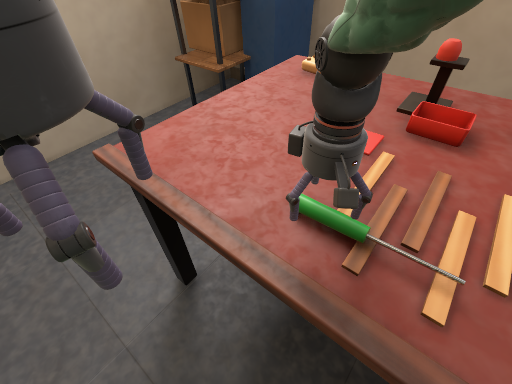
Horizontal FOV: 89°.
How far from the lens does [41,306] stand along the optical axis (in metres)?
1.125

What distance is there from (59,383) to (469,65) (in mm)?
2558

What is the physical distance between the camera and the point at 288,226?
486 millimetres

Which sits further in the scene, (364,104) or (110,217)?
(110,217)

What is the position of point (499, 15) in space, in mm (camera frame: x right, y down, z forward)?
(1308, -948, 1398)

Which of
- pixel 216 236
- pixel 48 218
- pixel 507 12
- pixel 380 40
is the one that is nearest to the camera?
pixel 48 218

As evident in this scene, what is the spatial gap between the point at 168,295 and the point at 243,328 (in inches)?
14.23

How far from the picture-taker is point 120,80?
6.606 feet

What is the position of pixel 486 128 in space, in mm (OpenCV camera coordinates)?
(619, -170, 698)

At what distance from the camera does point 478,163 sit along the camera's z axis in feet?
1.956

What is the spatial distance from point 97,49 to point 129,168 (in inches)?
67.74

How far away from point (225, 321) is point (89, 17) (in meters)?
2.029

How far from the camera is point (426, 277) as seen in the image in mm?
405

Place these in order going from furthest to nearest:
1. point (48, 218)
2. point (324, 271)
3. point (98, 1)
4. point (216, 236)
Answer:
point (98, 1) > point (216, 236) > point (324, 271) > point (48, 218)

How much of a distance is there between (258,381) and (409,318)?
758 millimetres

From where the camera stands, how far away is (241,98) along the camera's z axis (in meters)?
0.880

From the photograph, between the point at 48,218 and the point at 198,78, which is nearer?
the point at 48,218

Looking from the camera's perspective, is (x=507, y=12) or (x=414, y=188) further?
(x=507, y=12)

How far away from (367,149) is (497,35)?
154.1 centimetres

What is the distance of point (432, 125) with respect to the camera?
25.46 inches

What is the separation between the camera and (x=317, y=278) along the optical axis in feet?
1.346

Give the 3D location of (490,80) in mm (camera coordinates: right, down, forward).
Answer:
(1410, -670, 1565)

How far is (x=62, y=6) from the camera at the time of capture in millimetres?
1576
